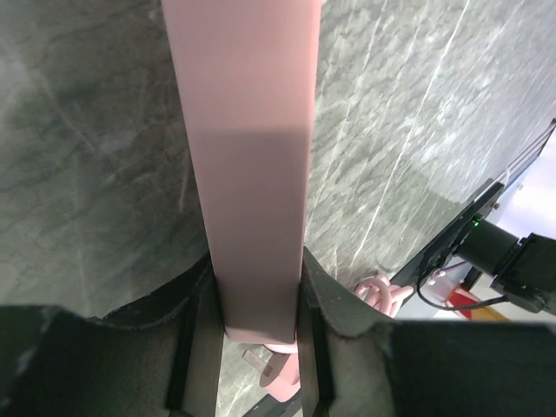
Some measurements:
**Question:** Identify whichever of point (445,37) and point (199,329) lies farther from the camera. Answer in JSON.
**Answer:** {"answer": "point (445,37)"}

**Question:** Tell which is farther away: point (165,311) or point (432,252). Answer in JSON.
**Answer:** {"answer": "point (432,252)"}

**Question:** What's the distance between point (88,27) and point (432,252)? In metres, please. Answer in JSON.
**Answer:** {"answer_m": 0.432}

